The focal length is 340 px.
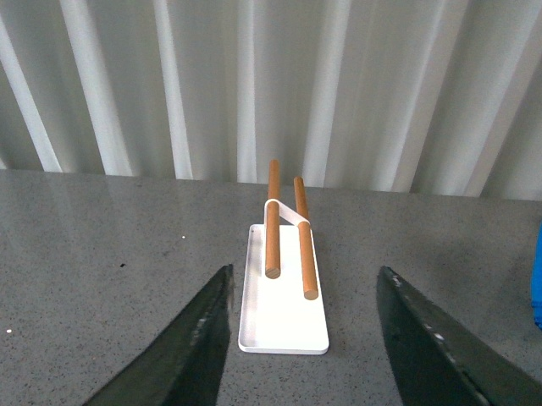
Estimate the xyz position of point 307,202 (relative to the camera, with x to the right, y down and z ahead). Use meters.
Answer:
(0.076, -0.012, 0.694)

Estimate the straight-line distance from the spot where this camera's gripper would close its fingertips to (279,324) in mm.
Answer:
342

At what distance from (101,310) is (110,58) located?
46.3 cm

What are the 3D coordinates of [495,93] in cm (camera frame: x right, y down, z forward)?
(41.3, -21.1, 61.4)

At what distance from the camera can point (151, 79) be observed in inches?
26.57

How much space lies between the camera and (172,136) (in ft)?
2.320

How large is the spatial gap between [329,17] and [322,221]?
356mm

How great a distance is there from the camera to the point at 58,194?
68.0 cm

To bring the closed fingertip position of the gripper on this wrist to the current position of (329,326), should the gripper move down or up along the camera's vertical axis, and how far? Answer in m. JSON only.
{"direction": "down", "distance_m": 0.127}

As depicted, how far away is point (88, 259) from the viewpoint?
0.518 metres

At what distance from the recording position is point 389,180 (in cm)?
74.0

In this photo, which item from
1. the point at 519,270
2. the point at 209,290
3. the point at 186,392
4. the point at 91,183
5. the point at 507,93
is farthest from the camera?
the point at 91,183

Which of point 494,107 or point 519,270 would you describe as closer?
point 519,270

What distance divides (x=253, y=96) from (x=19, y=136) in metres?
0.550

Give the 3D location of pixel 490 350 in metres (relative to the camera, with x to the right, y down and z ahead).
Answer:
(0.044, 0.029, 0.067)

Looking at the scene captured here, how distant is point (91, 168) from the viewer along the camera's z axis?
0.810 metres

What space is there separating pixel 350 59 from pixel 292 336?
1.565 feet

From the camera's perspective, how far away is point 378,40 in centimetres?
60.0

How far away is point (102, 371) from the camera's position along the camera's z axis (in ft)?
1.192

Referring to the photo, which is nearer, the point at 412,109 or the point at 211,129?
the point at 412,109

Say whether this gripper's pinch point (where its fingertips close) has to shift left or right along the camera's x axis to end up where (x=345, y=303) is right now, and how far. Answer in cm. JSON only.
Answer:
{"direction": "right", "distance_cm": 9.4}

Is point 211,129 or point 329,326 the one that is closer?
point 329,326

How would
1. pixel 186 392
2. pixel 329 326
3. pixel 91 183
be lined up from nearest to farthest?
pixel 186 392, pixel 329 326, pixel 91 183

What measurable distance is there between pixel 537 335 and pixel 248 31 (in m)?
0.625

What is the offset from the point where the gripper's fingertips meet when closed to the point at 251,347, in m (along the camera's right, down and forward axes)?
(-0.031, 0.141, 0.292)

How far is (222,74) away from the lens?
65.7cm

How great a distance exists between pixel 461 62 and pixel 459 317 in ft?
1.515
